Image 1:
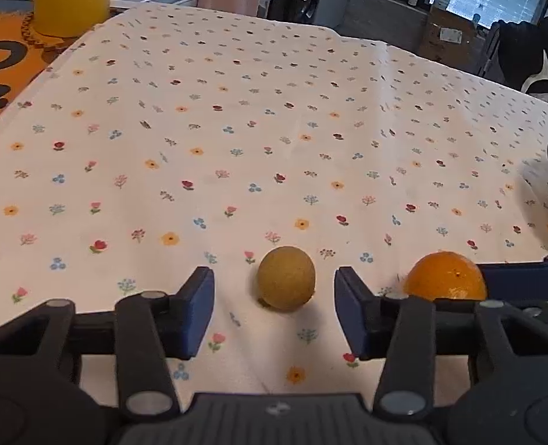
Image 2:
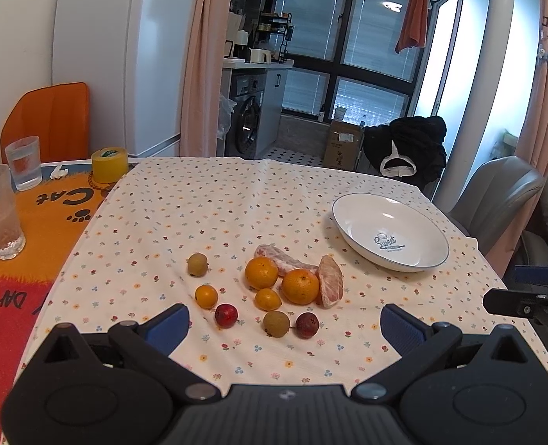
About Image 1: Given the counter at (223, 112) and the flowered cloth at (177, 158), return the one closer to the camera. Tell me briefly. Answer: The flowered cloth is nearer the lens.
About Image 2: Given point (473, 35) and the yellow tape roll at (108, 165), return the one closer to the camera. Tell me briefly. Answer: The closer one is the yellow tape roll at (108, 165).
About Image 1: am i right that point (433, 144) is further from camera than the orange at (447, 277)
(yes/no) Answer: yes
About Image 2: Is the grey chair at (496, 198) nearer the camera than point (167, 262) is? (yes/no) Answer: no
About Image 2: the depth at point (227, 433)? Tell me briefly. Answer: Depth: 4.4 centimetres.
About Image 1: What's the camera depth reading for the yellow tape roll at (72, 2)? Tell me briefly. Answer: Roughly 32.7 centimetres.
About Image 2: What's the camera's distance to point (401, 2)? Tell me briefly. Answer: I'd say 200.0 centimetres.
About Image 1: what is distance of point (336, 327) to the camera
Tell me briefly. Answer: About 18.8 centimetres from the camera.
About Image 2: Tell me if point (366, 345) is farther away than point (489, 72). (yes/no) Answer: no
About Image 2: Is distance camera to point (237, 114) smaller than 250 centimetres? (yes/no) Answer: yes
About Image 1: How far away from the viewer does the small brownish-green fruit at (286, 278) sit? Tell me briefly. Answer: The small brownish-green fruit at (286, 278) sits about 18.0 centimetres away.
